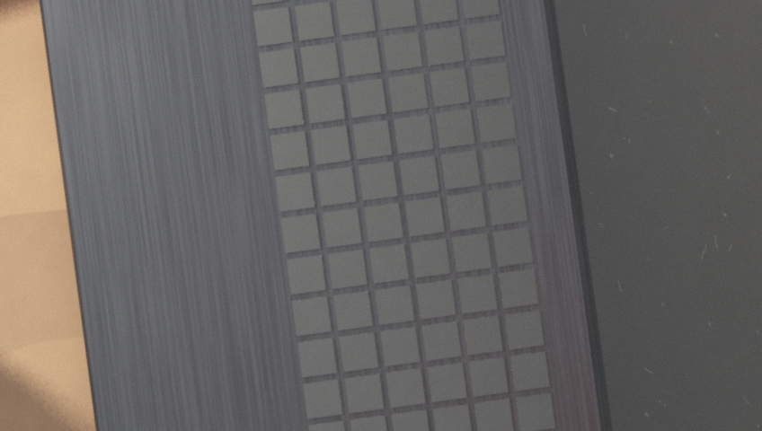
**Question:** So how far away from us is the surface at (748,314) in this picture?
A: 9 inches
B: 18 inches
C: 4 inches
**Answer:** B: 18 inches

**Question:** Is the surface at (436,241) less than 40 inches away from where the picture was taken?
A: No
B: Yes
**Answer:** B: Yes

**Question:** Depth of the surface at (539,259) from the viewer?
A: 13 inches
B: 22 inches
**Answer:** B: 22 inches

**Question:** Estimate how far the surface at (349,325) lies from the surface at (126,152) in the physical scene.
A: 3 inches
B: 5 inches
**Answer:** B: 5 inches

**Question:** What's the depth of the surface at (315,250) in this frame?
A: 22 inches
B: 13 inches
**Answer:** A: 22 inches

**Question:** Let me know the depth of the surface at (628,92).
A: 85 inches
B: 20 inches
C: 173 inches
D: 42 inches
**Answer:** B: 20 inches

